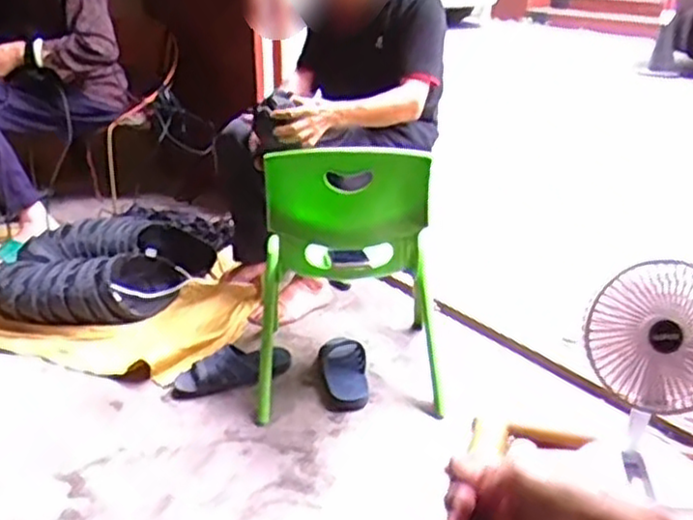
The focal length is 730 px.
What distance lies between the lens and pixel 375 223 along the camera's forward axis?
1.343 metres

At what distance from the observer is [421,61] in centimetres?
168.8

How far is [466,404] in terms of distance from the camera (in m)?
1.406

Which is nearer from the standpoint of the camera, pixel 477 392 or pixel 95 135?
pixel 477 392

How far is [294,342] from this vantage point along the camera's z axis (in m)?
1.728

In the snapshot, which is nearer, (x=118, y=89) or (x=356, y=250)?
(x=356, y=250)

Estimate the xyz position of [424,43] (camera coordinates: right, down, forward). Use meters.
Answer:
(0.178, -0.491, 1.646)

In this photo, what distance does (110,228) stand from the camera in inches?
78.29

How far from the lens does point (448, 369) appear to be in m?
1.421

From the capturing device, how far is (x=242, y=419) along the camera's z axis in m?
1.441

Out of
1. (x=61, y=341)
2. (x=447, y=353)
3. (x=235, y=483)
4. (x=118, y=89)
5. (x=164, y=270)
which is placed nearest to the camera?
(x=235, y=483)

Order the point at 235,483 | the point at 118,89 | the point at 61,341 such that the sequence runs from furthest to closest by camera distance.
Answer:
the point at 118,89 → the point at 61,341 → the point at 235,483

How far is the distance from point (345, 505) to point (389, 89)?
1.046m

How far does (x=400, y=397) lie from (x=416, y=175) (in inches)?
18.69

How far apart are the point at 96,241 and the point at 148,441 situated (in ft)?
2.362

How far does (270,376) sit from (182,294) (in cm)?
47.9

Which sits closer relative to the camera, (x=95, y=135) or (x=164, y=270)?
(x=164, y=270)

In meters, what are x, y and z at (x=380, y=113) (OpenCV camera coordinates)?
(0.081, -0.348, 1.733)

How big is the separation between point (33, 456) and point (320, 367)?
0.575m

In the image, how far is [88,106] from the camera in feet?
7.491

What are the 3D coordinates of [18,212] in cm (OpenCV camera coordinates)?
(-95.9, -14.0, 218.6)

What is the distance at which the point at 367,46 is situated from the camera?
1.758m

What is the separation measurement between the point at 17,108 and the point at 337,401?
4.412ft
